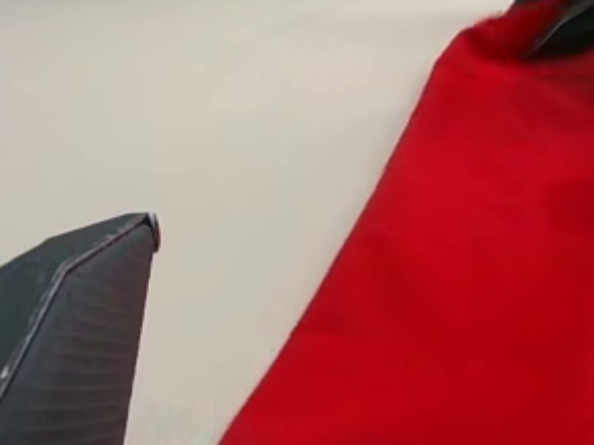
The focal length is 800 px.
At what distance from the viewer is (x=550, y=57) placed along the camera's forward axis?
0.412m

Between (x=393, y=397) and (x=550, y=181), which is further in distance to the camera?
(x=550, y=181)

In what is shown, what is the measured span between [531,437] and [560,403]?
0.017 m

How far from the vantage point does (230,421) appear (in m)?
0.204

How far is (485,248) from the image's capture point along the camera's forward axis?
0.891 ft

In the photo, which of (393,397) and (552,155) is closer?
(393,397)

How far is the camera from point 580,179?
315mm

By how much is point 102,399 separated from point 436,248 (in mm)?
195

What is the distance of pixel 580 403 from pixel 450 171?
0.127 meters

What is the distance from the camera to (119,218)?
0.325 feet

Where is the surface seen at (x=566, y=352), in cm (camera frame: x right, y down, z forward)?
(7.7, 3.7, 22.8)

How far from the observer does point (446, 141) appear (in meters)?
0.338

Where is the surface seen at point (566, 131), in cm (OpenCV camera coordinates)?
(12.1, -4.1, 35.2)

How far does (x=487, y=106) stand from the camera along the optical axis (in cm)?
36.8

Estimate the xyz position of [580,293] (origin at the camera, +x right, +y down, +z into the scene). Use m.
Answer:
(0.090, 0.023, 0.251)

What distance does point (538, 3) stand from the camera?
407mm

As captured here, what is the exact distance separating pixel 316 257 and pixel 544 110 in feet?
0.537

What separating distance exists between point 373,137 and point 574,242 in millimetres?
101

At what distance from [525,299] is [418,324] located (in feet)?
0.129

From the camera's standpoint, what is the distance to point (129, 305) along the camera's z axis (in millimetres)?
92
